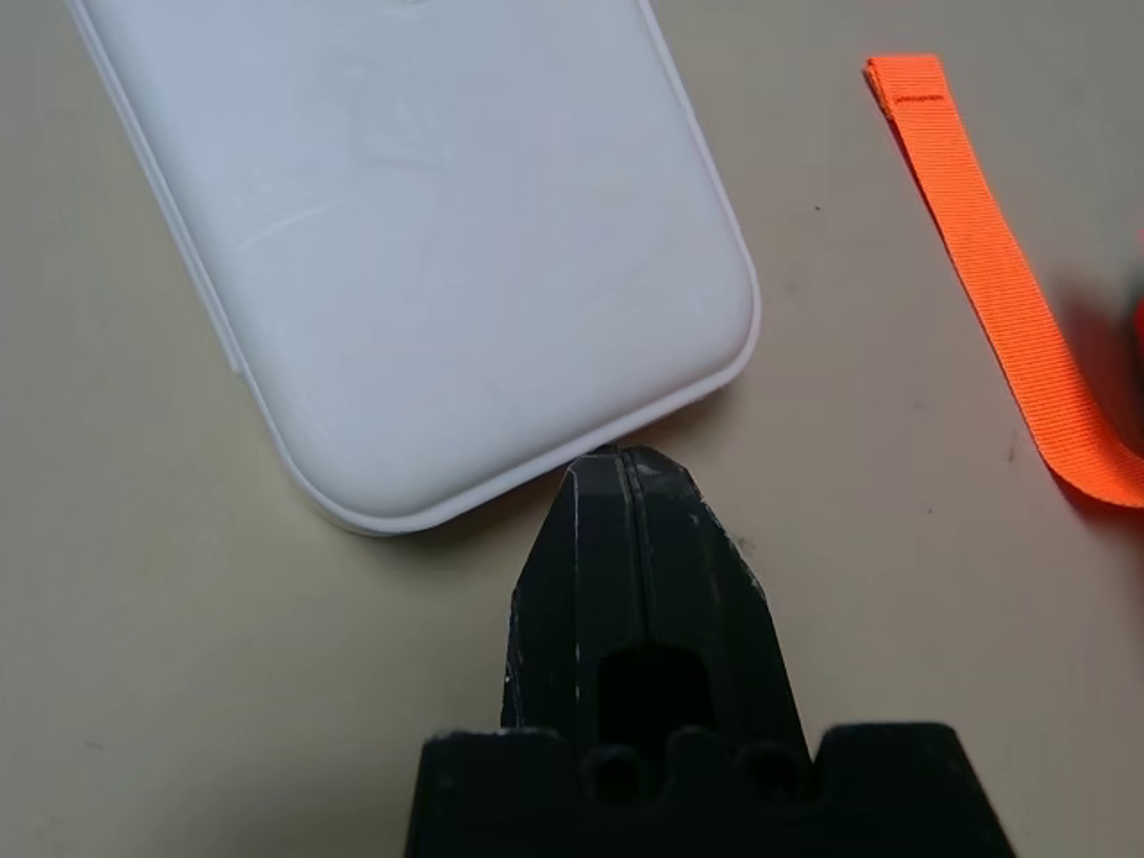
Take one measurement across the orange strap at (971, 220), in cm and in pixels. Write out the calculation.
True span ≈ 13.6 cm
Endpoints: (888, 57), (1115, 503)
Span in the image = √((1115 - 888)² + (503 - 57)²) = 500 px
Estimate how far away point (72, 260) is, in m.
0.12
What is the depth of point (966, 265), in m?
0.18
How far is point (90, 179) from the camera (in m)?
0.13
